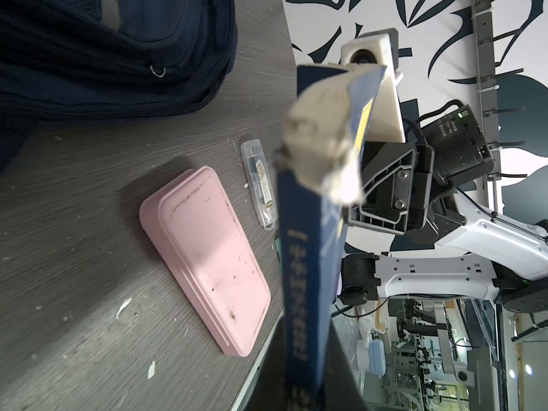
For the point at column 134, row 70 and the point at column 536, row 261, which is farther from the camera? Tell me briefly.
Answer:
It would be the point at column 536, row 261.
Could you work out the distance between the point at column 148, row 363 and the point at column 144, row 314? Tell me briefly.
Answer:
Approximately 0.038 metres.
Estimate depth: the point at column 412, row 217. Tell me briefly.
Answer:
That's 0.189 metres.
For this image, determine the depth of the point at column 148, row 363. Tell me briefly.
Answer:
That's 0.230 metres.
What is the true 3D distance from the point at column 15, row 222 to the point at column 536, row 261? Tell me briefly.
Answer:
Looks like 0.536 metres.
What distance is the point at column 144, row 314 from the camera at? Tell me briefly.
Answer:
About 0.230 metres.
Determine whether the point at column 15, row 222 or the point at column 496, row 174 is closer to the camera. Tell me briefly.
Answer:
the point at column 15, row 222
